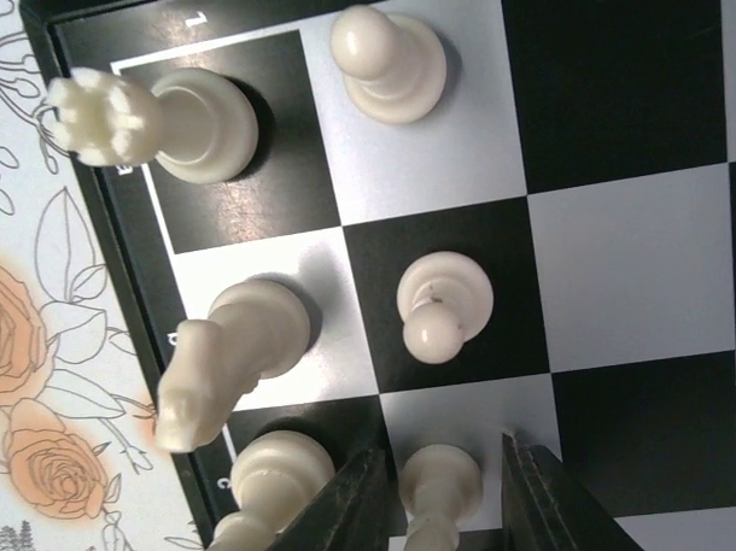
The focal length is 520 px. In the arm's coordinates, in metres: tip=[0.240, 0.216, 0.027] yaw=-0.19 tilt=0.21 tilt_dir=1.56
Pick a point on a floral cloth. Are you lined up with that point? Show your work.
Floral cloth: at (60, 505)
Going straight down, the gripper lands at: (455, 477)
Error right in the picture ≈ -0.104 m
Error up in the picture ≈ -0.026 m
Picture right, in the arm's axes = (cos(yaw), sin(yaw)) = (cos(-0.19), sin(-0.19)) = (0.982, -0.189)
Picture up, in the arm's axes = (-sin(yaw), cos(yaw)) = (0.189, 0.982)
Move = error right × picture right + error up × picture up = -0.104 × (0.982, -0.189) + (-0.026) × (0.189, 0.982) = (-0.107, -0.006) m
Target = tip + move = (0.240, 0.216) + (-0.107, -0.006) = (0.133, 0.210) m
Length of the move = √((-0.107)² + (-0.006)²) = 0.107 m
Lined up (within 0.02 m)? 0.107 ≥ 0.02, so no
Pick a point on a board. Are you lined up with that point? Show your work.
Board: at (671, 157)
Going straight down, the gripper lands at: (455, 477)
Error right in the picture ≈ 0.035 m
Error up in the picture ≈ 0.056 m
Picture right, in the arm's axes = (cos(yaw), sin(yaw)) = (cos(-0.19), sin(-0.19)) = (0.982, -0.189)
Picture up, in the arm's axes = (-sin(yaw), cos(yaw)) = (0.189, 0.982)
Move = error right × picture right + error up × picture up = 0.035 × (0.982, -0.189) + 0.056 × (0.189, 0.982) = (0.045, 0.048) m
Target = tip + move = (0.240, 0.216) + (0.045, 0.048) = (0.285, 0.264) m
Length of the move = √(0.045² + 0.048²) = 0.066 m
Lined up (within 0.02 m)? 0.066 ≥ 0.02, so no
